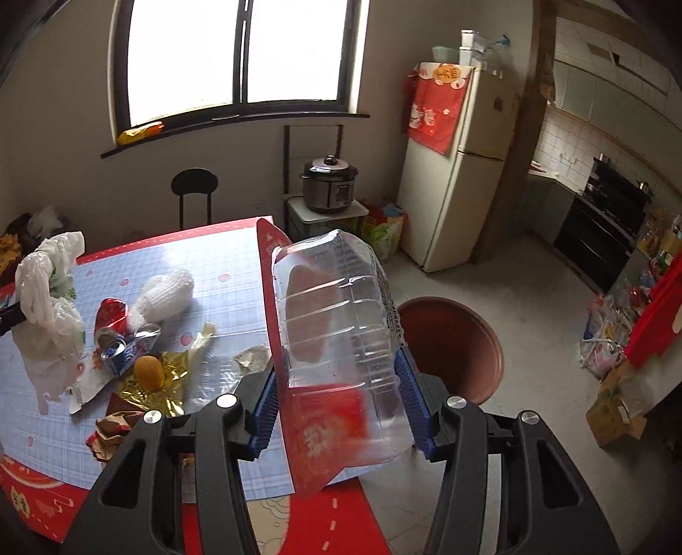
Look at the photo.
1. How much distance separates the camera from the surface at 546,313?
Around 1572 millimetres
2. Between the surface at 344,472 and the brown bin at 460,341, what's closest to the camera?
The surface at 344,472
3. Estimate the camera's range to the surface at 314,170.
Around 1200 millimetres
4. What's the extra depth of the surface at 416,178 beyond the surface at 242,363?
Around 1202 millimetres
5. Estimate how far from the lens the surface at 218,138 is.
Around 1129 millimetres
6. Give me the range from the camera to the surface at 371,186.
Around 1803 millimetres
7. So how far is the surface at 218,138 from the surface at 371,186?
Around 1103 millimetres
